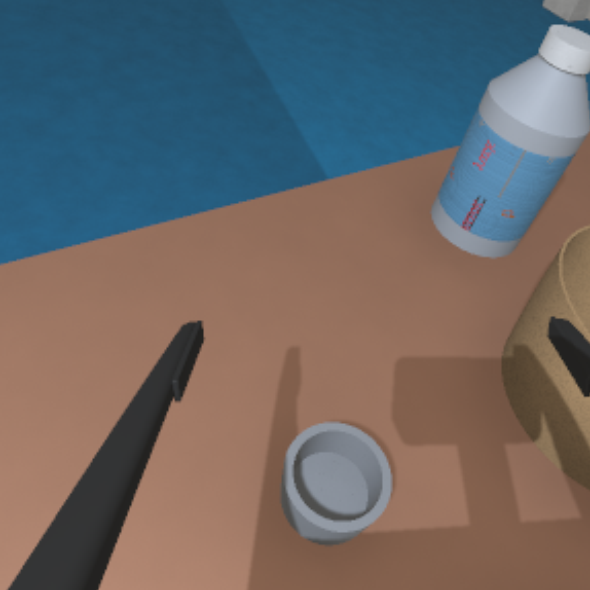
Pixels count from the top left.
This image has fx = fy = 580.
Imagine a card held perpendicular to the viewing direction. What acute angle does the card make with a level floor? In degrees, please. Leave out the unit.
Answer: 42
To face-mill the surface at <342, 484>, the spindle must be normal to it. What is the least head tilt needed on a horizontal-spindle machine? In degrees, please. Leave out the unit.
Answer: 90
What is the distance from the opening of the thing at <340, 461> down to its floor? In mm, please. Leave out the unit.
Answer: 15
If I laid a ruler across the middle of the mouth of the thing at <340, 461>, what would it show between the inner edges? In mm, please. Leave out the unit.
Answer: 36
